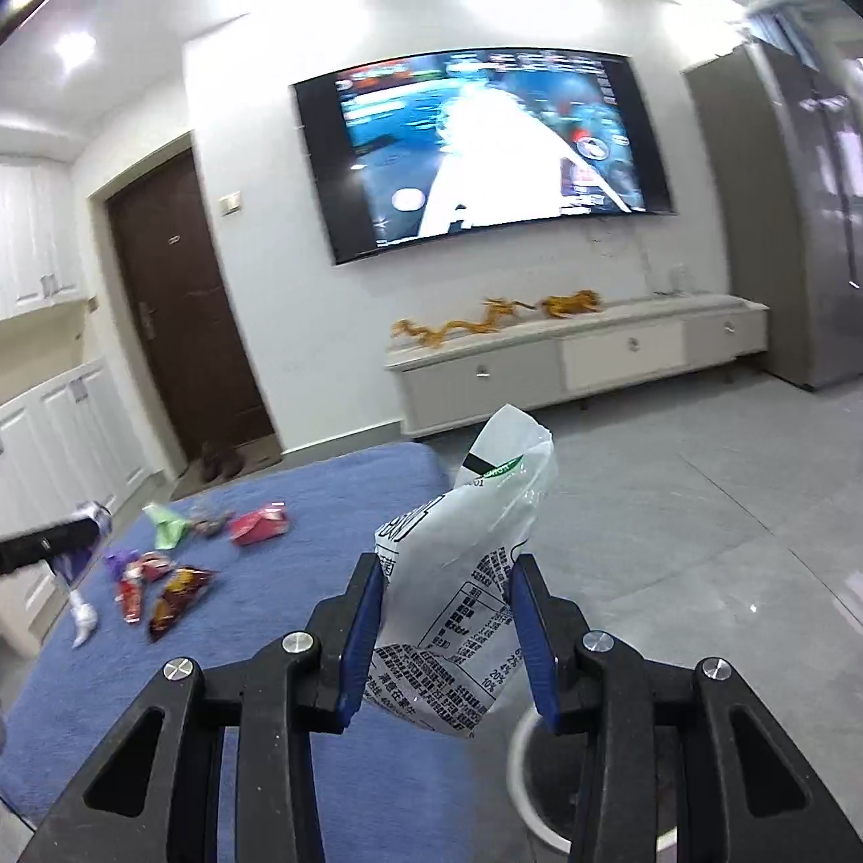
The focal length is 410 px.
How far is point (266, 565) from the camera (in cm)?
41.0
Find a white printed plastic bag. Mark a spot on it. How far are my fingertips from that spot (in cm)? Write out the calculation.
Where the fingertips would meet: pixel (449, 575), depth ≈ 12.9 cm
White printed plastic bag: pixel (447, 645), depth ≈ 11.5 cm
Ahead = object depth − fingertip depth = 11.5 − 12.9 = -1.4 cm
Right of the fingertips ≈ -0.1 cm
Down from the fingertips ≈ 1.9 cm
Distance = √(ahead² + right² + down²) = √((-1.4)² + (-0.1)² + 1.9²) = 2.4 cm
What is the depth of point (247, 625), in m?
0.333
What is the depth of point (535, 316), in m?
1.584
